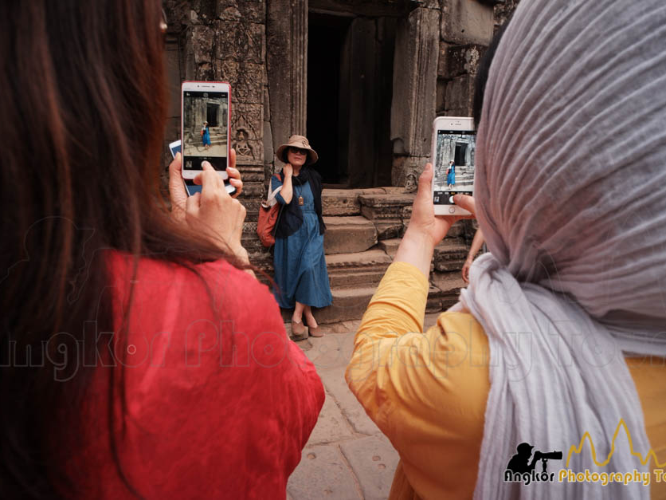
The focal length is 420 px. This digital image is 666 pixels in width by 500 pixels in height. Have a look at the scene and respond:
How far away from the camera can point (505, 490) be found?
0.64 meters

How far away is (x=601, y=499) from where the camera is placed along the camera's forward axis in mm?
593

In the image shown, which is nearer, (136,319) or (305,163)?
(136,319)

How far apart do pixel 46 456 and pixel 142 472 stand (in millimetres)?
104

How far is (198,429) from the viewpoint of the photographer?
1.75ft

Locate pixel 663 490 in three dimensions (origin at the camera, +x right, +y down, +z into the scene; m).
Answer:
(0.47, 0.34, 0.60)

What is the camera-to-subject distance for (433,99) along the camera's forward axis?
17.6ft

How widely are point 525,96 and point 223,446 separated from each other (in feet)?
2.09

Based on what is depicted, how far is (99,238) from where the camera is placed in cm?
47

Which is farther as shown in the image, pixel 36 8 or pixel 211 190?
pixel 211 190

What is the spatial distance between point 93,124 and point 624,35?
0.63m

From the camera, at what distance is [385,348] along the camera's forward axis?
0.80m

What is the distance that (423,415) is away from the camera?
0.66 meters

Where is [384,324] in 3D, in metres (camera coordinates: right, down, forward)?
(0.11, 0.16, 0.89)

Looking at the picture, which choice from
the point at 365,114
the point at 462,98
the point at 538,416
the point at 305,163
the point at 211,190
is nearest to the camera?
the point at 538,416

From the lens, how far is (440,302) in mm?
4768

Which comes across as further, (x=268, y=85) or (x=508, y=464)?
(x=268, y=85)

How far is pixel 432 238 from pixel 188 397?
0.80 m

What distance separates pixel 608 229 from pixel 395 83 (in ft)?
18.0

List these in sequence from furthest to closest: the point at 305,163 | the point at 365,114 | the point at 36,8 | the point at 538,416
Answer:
the point at 365,114 > the point at 305,163 > the point at 538,416 > the point at 36,8

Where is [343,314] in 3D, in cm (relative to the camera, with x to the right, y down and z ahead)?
(11, 65, 429)

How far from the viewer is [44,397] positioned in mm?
455

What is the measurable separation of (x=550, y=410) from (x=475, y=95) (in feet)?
1.85
